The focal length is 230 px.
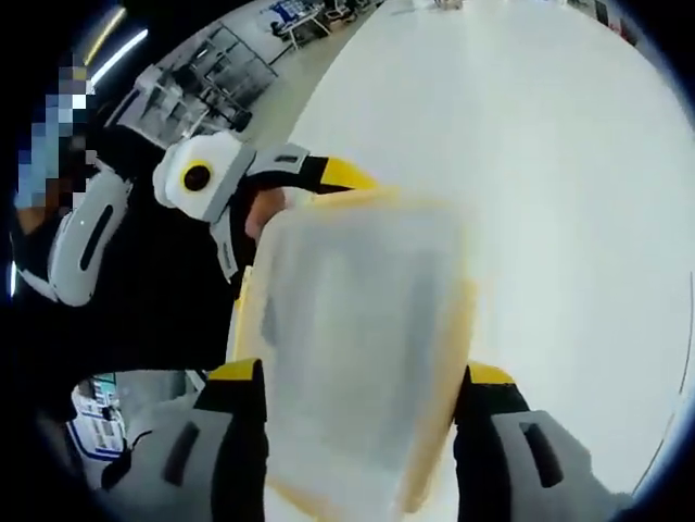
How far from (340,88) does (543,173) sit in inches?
14.57

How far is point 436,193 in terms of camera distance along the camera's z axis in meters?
0.192

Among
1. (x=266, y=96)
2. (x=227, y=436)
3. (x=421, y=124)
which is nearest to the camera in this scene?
(x=227, y=436)

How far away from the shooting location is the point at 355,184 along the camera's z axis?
0.155m

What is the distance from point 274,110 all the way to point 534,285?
11.250 ft

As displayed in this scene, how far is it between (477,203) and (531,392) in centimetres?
15.7

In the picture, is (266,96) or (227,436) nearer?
(227,436)

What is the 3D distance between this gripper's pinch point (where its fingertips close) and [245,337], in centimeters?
10.5

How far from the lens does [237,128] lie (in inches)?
104.49

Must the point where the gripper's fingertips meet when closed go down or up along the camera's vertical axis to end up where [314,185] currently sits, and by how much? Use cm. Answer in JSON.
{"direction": "up", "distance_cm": 11.4}

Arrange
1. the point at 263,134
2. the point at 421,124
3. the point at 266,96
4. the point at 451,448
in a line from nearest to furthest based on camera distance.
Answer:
the point at 451,448 → the point at 421,124 → the point at 263,134 → the point at 266,96

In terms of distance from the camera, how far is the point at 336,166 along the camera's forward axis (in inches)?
6.22

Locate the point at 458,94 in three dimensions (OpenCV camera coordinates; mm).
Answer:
(124, -215, 212)

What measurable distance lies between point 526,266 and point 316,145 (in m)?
0.302

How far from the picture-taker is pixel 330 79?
1.216 ft

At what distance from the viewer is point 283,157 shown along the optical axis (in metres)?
0.173

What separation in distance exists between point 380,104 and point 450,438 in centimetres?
38.5

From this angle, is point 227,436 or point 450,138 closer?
point 227,436

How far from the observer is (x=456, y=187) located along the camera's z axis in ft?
0.603

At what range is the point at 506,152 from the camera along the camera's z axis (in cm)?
16.8

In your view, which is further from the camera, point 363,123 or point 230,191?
point 363,123

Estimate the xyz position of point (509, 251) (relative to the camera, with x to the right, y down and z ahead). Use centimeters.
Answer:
(11.4, -0.9, 14.9)

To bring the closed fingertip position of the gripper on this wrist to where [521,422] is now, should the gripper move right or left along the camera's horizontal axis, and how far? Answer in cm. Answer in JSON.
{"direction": "right", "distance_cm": 4.3}

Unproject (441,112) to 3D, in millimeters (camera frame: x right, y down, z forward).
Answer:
(94, -178, 215)

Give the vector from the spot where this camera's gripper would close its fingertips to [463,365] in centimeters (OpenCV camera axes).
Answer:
(4.1, -0.3, -2.6)

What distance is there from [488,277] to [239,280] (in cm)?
20.6

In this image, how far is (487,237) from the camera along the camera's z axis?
16.1 centimetres
